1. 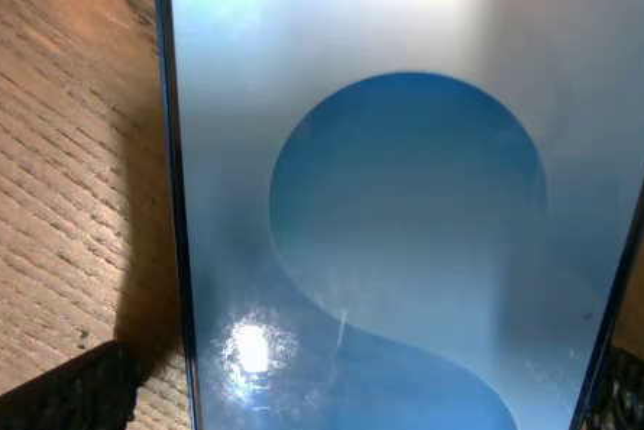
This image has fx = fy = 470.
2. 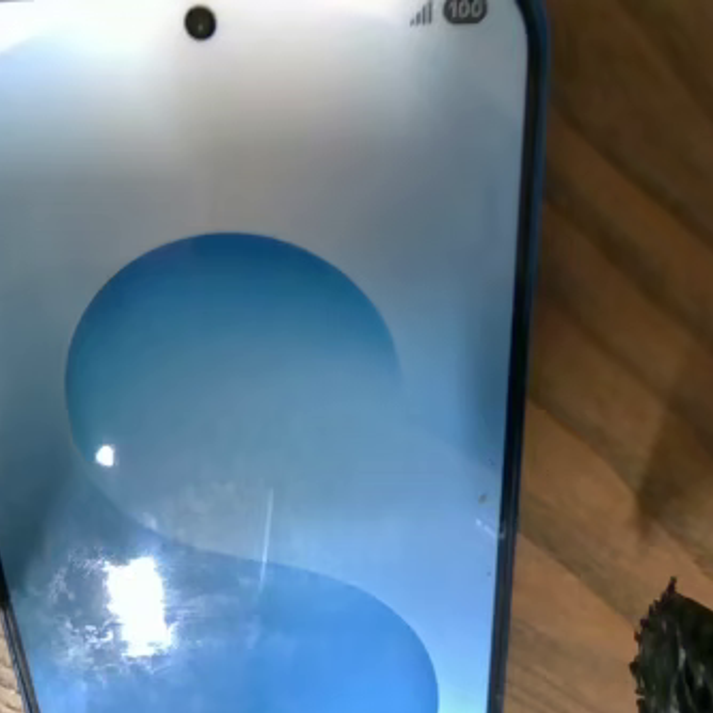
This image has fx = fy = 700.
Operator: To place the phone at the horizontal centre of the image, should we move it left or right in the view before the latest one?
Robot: Left.
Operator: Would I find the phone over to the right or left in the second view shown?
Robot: Left.
